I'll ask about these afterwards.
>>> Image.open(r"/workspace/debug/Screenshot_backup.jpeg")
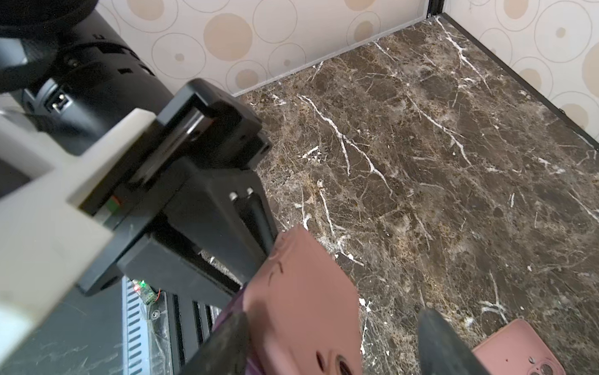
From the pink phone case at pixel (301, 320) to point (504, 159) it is 0.52 m.
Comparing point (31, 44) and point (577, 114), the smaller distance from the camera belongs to point (31, 44).
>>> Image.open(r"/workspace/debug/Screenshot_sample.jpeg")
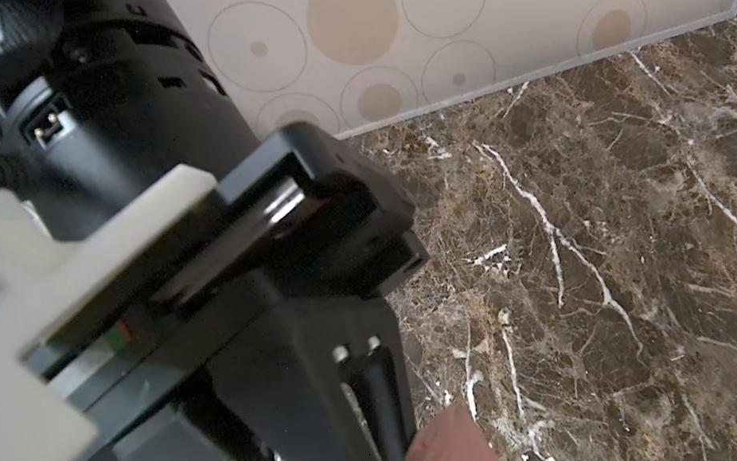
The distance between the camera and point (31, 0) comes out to 0.14 m.
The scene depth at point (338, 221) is 0.14 m.
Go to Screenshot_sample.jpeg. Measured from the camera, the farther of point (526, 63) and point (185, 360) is point (526, 63).
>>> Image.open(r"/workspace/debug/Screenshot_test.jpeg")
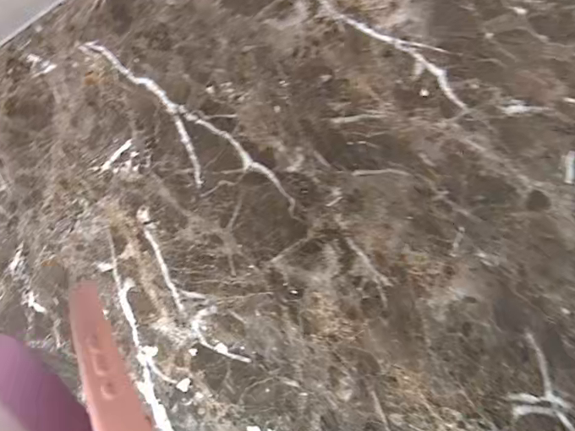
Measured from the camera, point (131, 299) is 0.46 m away.
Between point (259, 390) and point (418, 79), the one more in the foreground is point (259, 390).
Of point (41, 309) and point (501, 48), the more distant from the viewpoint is point (501, 48).
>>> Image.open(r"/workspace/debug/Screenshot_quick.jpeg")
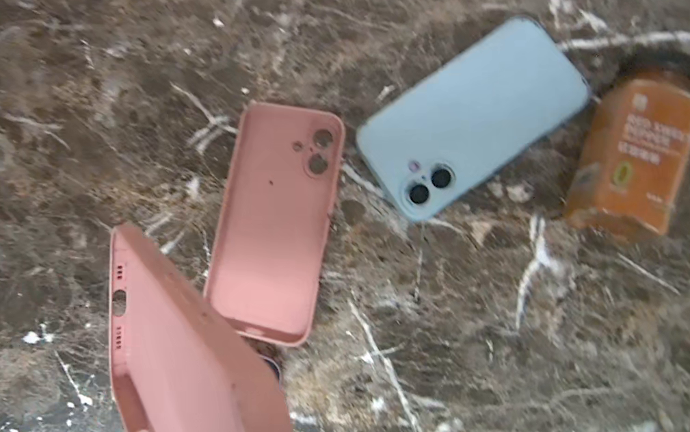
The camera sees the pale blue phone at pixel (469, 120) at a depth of 0.33 m.
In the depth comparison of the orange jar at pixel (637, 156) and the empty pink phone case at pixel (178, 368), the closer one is the empty pink phone case.
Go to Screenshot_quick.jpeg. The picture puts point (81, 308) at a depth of 0.29 m.
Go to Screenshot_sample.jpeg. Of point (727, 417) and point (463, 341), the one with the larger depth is point (463, 341).
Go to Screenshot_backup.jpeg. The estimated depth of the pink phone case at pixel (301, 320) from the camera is 0.12 m.
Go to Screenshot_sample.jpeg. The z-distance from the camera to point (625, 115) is 0.60 m.
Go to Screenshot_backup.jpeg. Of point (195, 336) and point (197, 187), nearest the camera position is point (197, 187).
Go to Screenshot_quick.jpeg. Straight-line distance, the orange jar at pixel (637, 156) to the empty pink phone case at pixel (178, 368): 0.28 m.
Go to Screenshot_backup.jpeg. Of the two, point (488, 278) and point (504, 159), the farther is point (504, 159).
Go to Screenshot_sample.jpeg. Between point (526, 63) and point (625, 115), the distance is 0.18 m.
